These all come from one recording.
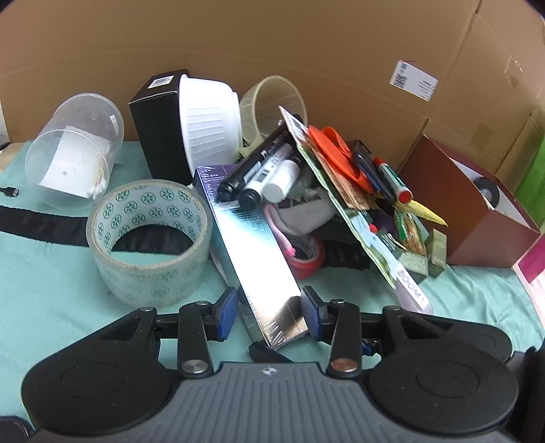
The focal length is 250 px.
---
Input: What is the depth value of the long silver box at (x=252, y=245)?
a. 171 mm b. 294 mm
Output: a
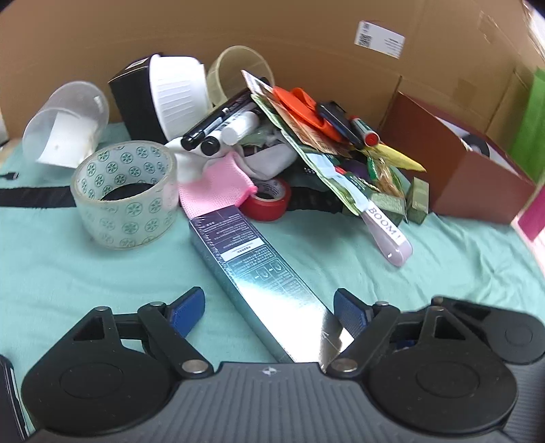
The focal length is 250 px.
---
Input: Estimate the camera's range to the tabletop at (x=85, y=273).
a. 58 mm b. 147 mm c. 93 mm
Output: b
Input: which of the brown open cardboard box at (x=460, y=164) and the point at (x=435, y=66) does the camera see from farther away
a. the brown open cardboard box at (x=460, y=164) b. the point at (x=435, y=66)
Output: b
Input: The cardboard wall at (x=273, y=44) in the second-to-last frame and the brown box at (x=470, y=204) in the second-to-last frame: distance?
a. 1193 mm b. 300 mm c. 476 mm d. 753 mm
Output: b
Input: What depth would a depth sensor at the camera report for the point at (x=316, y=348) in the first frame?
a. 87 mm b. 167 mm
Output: b
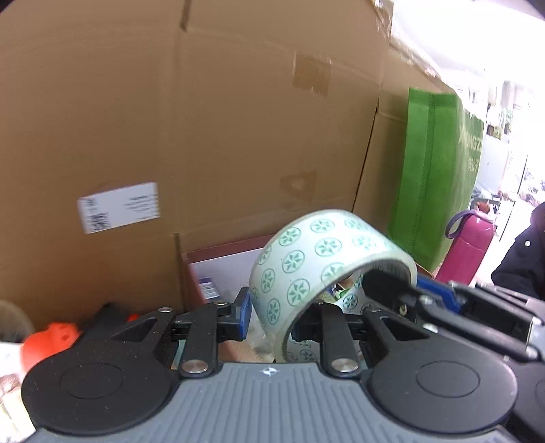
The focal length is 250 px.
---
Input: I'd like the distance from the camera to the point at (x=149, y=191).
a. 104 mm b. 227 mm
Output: b
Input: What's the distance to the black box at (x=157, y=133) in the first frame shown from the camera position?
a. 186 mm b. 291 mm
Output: a
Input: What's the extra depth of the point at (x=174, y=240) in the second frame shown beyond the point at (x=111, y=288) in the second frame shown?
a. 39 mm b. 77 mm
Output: a
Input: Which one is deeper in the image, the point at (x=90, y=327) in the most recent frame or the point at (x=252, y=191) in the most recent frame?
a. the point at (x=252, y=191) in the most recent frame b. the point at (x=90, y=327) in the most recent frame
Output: a
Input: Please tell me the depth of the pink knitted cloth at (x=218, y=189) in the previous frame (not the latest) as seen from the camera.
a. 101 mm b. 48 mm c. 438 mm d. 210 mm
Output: d
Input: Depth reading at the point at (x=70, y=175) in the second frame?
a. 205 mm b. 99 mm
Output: a
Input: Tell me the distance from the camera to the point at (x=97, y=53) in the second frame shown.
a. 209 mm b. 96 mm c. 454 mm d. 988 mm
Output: a
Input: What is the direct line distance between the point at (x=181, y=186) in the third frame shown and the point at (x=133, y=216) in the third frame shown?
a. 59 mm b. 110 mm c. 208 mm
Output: a
